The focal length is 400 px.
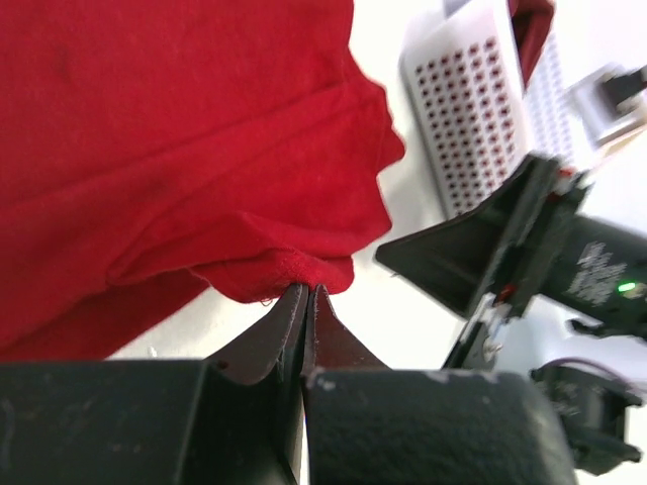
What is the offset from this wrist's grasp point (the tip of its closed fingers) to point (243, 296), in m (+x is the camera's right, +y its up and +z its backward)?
(-0.028, -0.004, -0.019)

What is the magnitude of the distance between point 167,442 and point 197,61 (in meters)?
0.228

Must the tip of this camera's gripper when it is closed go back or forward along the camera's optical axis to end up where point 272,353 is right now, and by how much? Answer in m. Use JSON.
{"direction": "back", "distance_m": 0.068}

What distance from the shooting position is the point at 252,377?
0.215 feet

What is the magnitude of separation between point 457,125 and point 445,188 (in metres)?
0.070

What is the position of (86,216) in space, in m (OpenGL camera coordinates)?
(-0.103, 0.013, -0.173)

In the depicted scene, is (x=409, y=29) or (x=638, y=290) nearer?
(x=638, y=290)

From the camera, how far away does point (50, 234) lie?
0.162m

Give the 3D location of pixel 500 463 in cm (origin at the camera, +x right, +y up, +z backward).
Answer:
(1.3, -1.6, -2.9)

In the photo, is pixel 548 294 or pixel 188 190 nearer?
pixel 188 190

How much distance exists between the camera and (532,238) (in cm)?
23.3

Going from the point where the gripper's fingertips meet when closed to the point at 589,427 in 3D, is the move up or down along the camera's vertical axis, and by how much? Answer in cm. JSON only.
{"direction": "down", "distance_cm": 13.3}

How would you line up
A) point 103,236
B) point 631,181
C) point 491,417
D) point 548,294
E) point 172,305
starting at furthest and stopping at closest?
point 631,181, point 548,294, point 172,305, point 103,236, point 491,417

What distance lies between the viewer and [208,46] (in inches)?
8.72

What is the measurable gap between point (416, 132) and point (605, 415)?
0.301 meters

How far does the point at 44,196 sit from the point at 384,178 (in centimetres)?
25.6

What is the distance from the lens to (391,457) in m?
0.029

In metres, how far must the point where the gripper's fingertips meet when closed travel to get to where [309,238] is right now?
0.090

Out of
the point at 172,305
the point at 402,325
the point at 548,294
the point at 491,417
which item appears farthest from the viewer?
the point at 402,325

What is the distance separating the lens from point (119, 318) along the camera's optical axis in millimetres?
186

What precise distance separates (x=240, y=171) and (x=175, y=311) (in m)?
0.086

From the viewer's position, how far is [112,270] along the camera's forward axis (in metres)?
0.178

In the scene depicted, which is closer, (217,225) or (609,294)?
(217,225)

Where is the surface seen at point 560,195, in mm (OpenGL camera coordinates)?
(130, 28, -215)

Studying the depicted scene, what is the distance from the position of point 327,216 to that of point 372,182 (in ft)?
0.174

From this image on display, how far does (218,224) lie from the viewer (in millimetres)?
190

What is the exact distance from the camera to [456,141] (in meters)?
0.367
